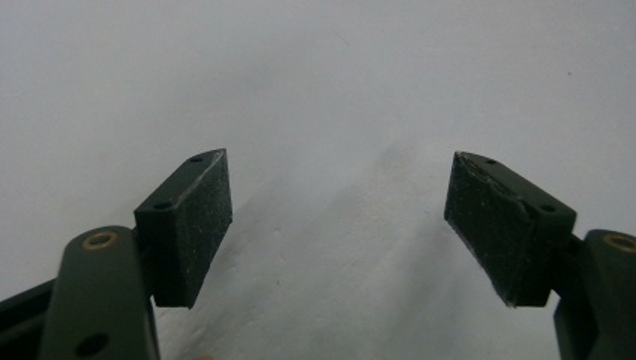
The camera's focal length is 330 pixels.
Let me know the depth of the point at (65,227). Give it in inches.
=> About 4.6 inches.
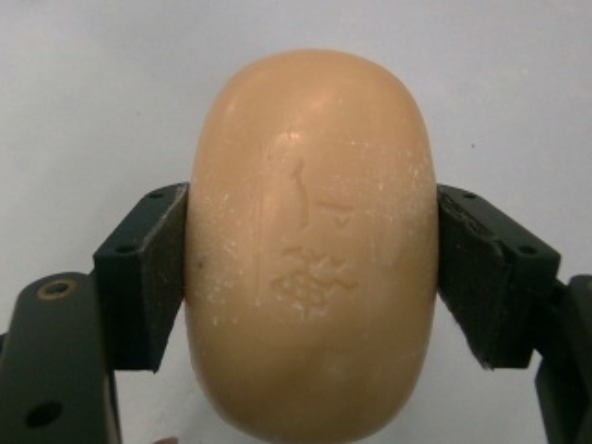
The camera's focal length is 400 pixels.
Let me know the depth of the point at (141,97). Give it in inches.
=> About 7.0 inches.
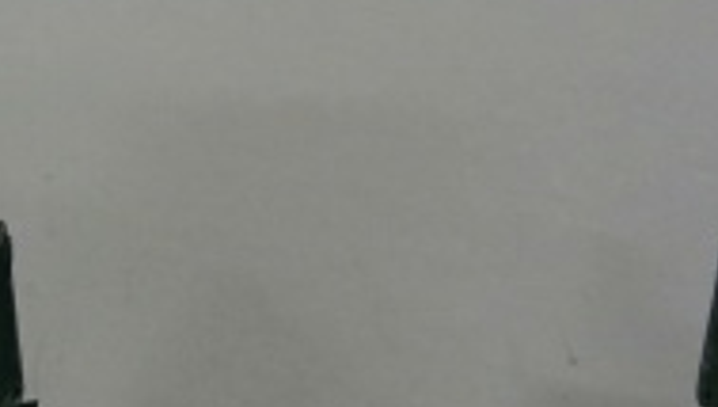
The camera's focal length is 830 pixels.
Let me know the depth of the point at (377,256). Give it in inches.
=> About 5.7 inches.
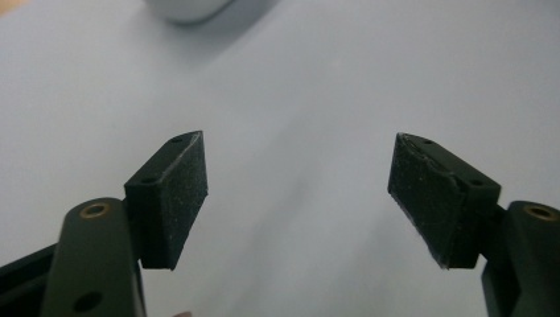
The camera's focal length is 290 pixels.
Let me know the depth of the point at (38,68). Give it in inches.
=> About 8.8 inches.
